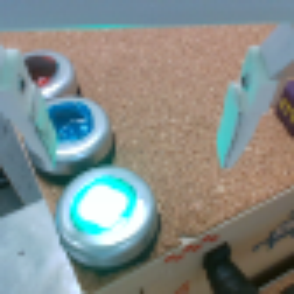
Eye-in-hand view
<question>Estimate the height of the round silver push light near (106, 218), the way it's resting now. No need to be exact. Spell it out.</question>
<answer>Four centimetres.</answer>
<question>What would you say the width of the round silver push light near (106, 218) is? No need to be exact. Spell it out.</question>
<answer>Six centimetres.</answer>
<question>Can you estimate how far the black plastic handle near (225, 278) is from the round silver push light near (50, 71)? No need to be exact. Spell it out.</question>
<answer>Twenty-five centimetres.</answer>
